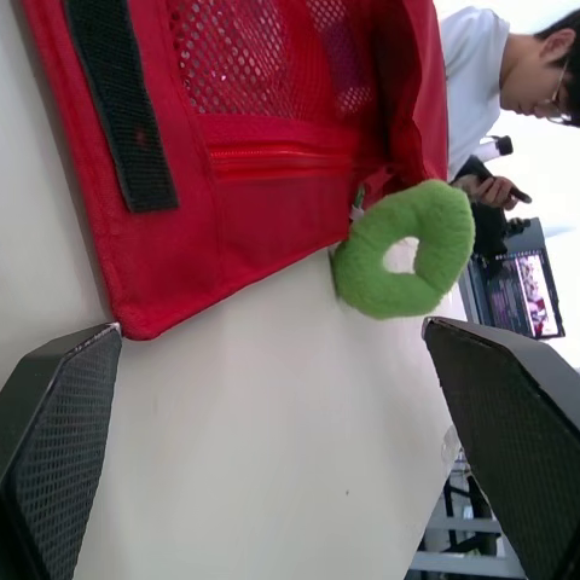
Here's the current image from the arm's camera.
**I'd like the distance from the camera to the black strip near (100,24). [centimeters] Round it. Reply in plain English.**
The distance between the lens and the black strip near (100,24) is 11 centimeters.

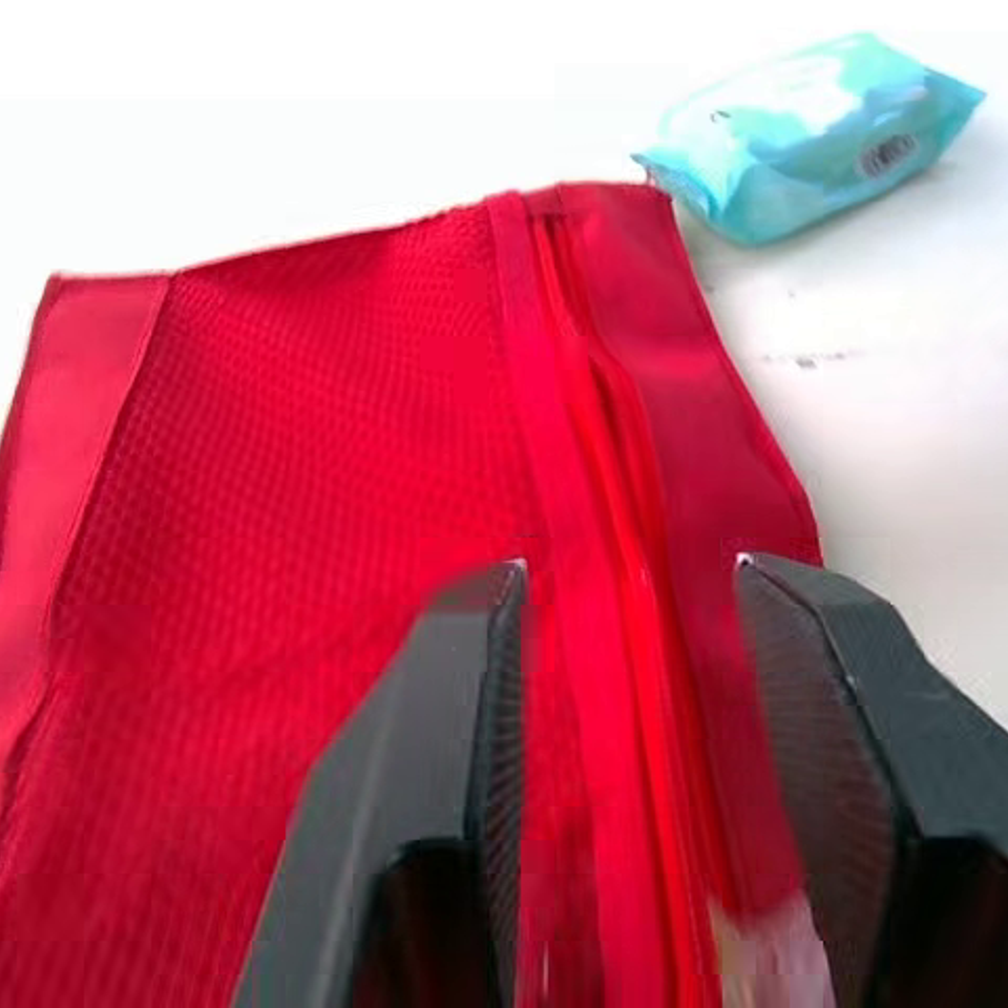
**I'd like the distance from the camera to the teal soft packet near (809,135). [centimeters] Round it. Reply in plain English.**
The distance between the lens and the teal soft packet near (809,135) is 22 centimeters.

